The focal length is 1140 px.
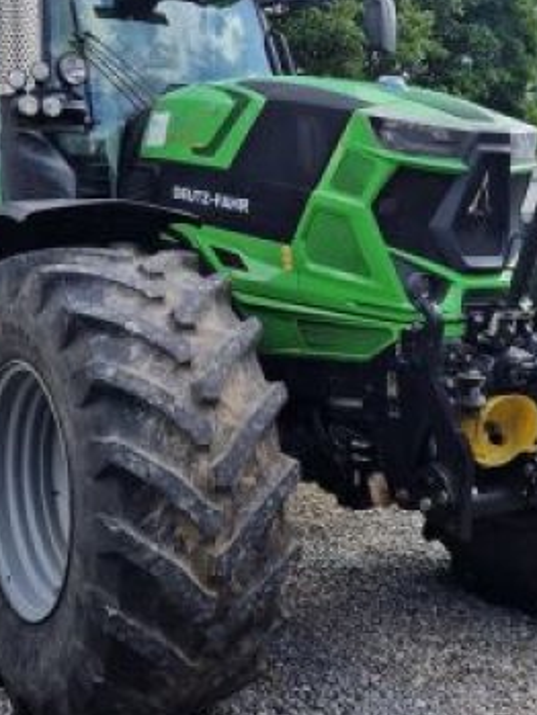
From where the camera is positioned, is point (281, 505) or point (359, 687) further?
point (359, 687)

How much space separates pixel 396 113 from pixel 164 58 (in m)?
1.20

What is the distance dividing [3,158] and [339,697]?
6.67ft

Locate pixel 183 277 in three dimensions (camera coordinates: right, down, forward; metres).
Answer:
(-0.22, -0.21, 2.92)

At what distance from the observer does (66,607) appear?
2.85m

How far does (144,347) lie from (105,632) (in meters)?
0.66

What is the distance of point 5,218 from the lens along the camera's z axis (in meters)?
3.33

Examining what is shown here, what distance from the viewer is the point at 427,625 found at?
388 centimetres

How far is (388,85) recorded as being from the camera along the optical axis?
378cm

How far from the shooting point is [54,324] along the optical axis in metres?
2.87

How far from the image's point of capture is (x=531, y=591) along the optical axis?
12.9 ft

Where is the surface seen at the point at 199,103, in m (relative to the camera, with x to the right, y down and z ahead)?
(-0.22, -0.80, 3.54)

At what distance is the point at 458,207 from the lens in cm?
325

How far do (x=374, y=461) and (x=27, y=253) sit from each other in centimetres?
117

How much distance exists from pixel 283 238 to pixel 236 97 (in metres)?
0.49

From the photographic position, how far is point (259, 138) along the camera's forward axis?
11.0ft

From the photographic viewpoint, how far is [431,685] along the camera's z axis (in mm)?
3360

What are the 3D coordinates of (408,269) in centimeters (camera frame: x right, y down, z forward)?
(39, -25, 320)

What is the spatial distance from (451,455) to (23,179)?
5.70 ft

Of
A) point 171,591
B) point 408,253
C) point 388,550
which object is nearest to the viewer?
point 171,591

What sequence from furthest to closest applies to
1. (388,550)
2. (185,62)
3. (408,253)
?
(388,550) > (185,62) > (408,253)

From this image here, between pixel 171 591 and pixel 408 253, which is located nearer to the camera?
pixel 171 591

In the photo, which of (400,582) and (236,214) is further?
(400,582)
